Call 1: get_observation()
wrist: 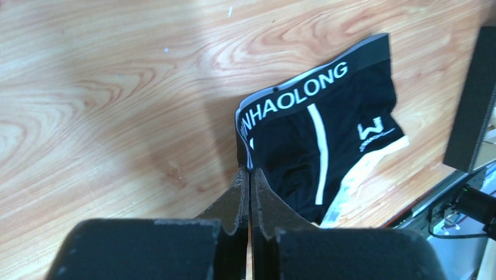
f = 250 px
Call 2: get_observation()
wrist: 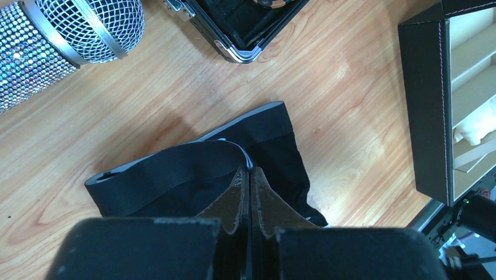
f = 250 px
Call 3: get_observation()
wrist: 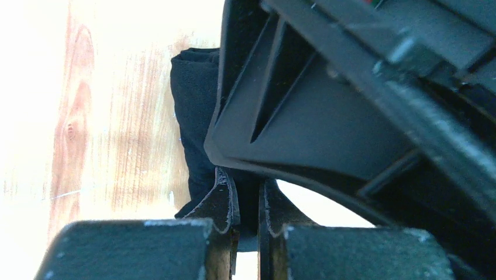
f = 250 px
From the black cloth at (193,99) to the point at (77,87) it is 64 mm.
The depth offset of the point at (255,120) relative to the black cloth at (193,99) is -32 mm.
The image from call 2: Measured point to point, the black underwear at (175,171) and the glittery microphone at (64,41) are 110 mm apart.
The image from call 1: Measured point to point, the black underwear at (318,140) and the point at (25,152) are 280 mm apart.
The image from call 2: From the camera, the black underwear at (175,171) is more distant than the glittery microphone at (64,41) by 75 mm.
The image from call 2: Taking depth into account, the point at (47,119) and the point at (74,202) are 65 mm apart.
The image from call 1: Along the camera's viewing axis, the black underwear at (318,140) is 312 mm out.
